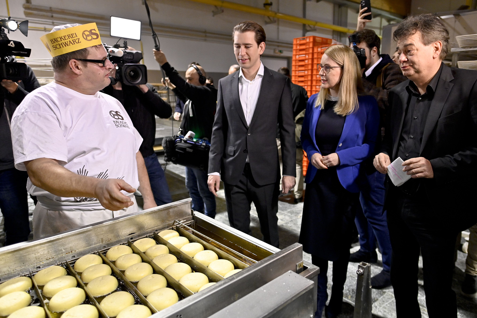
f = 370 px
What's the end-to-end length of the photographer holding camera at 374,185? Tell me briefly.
1.96 meters end to end.
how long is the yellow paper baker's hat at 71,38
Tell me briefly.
About 0.26 meters.
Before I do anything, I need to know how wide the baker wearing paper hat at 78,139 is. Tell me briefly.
Looks like 0.57 meters.
